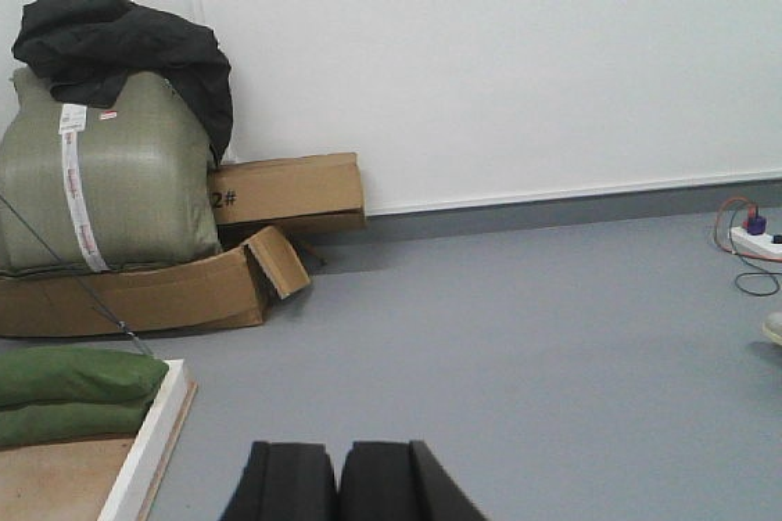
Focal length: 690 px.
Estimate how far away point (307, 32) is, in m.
2.182
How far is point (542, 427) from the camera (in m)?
1.507
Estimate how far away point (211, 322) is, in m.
2.038
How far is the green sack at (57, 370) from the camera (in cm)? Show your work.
Actual size ≈ 13.0 cm
Edge pixels: (57, 347), (59, 401)
Size in the image = sqrt((59 - 57)^2 + (401 - 347)^2) = 54 px
Depth = focal length * actual size / size in the image = 690 * 13.0 / 54 = 166.1 cm
